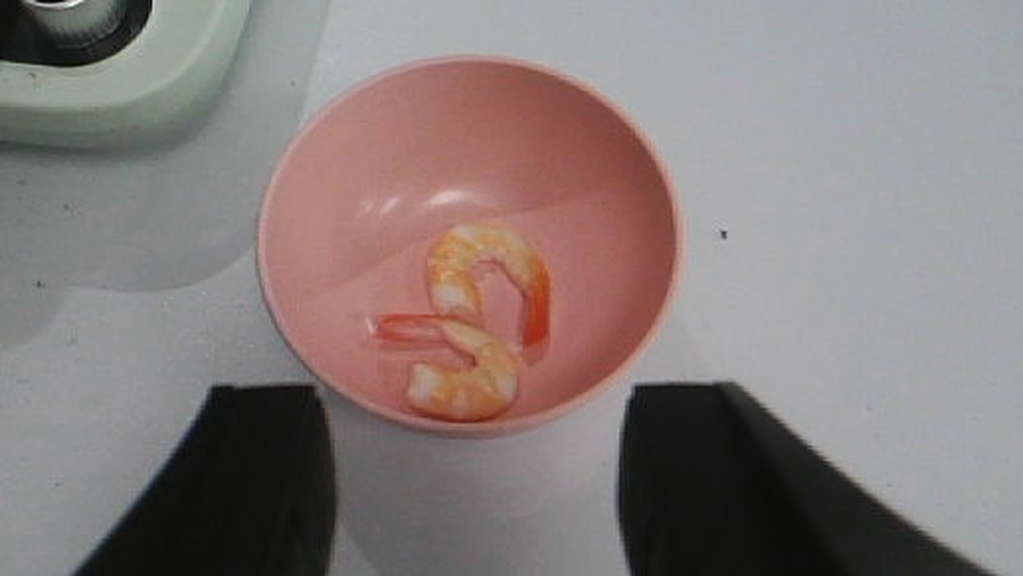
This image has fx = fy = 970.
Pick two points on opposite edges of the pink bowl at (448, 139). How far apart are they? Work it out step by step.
Physical size: about 13.1 cm
Edges: (281, 158), (655, 328)
Apparent size = sqrt((655 - 281)^2 + (328 - 158)^2) = 411 px
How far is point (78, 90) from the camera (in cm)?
33.9
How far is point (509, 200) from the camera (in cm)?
36.3
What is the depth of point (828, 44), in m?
0.42
